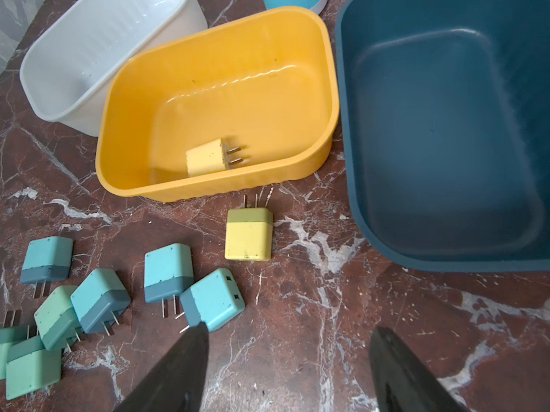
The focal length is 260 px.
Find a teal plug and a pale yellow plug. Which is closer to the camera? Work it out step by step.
Teal plug: pixel (212, 302), depth ~ 22.9 cm
Pale yellow plug: pixel (207, 159), depth ~ 27.1 cm
Comparison: 22.9 < 27.1
Closer: teal plug
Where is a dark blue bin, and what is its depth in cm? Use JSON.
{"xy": [493, 176], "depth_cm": 22.3}
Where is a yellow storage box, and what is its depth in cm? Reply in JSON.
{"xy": [240, 84], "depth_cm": 32.3}
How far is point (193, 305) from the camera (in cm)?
23.3
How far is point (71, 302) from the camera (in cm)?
27.1
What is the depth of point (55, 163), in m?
0.370
